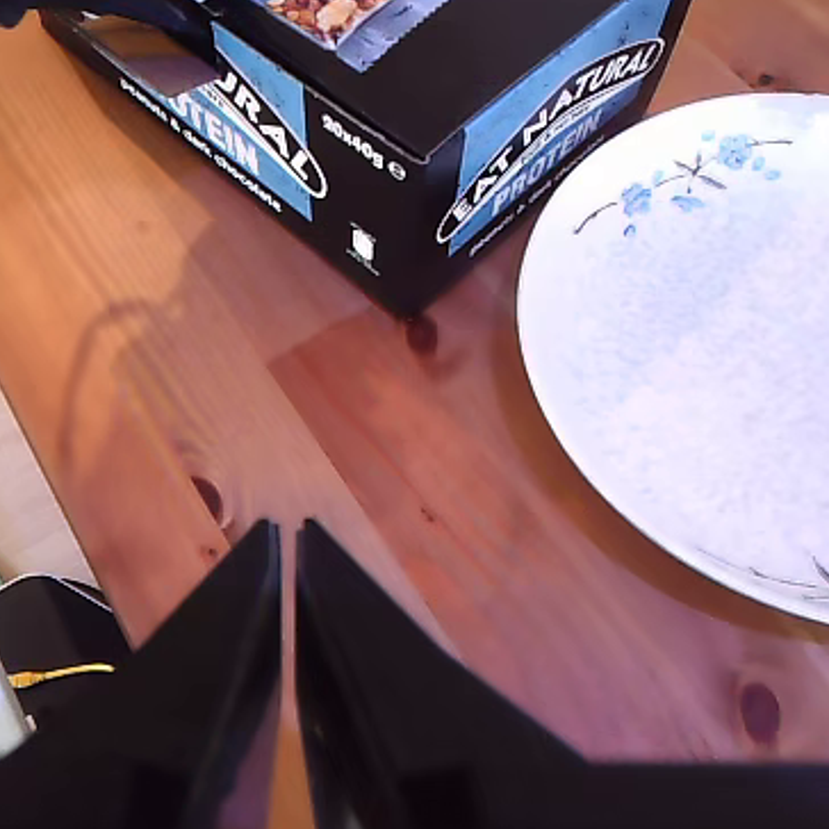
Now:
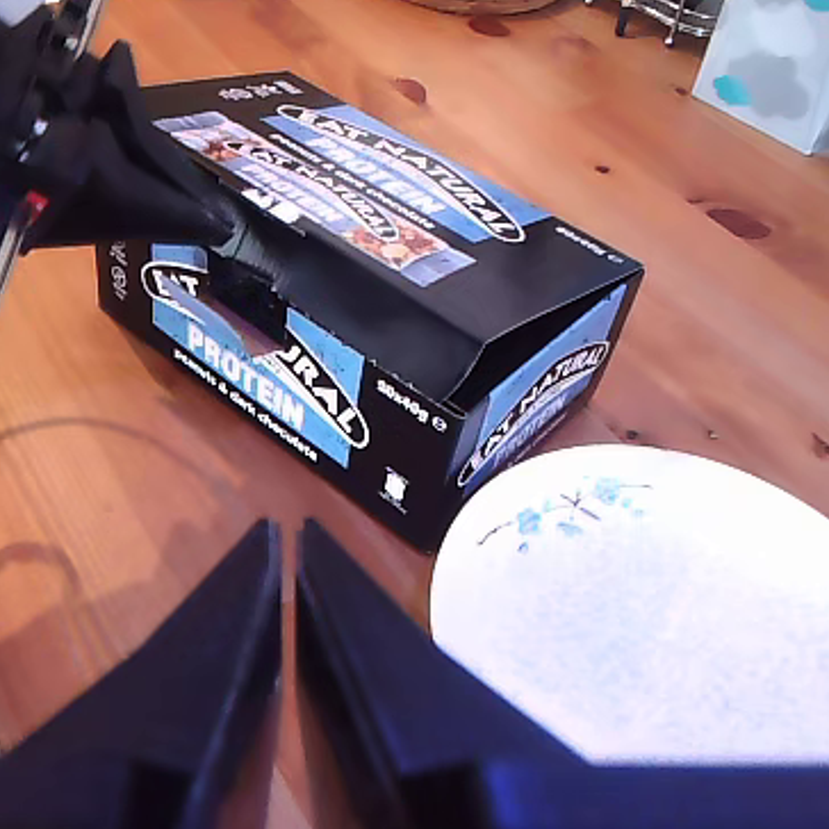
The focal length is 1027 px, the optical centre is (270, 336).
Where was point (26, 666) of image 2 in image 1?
[76, 411]
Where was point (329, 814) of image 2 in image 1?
on the gripper
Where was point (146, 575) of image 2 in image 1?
[194, 298]
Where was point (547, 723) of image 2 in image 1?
[659, 427]
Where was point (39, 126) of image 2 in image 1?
out of view
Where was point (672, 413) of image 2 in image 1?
[817, 47]
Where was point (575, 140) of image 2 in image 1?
out of view
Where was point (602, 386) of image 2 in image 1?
[728, 22]
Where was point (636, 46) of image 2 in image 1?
out of view
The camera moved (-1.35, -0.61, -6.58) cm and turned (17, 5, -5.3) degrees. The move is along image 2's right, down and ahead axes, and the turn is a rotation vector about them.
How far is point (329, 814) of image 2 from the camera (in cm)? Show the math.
Match in image 1: it moves with the camera, so can't triangulate
Depth by eye ≈ 10.1 cm
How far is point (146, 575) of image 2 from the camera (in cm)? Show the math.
Match in image 1: (194, 298)
Lens distortion: small
Without the rotation = (194, 298) rotated by (-17, -5, 5.3) degrees = (88, 598)
Parallax in x = 88 − 146 = -58 px
Pixels from centre = 88 − 270 = -182 px
Depth = (focal length × move right − pixels from centre × move ahead) / parallax = (1027 × (-1.35) − (-182) × (-6.58)) / (-58) = (-1386.45 − 1197.56) / (-58) = -2584.01 / (-58) = 44.6 cm
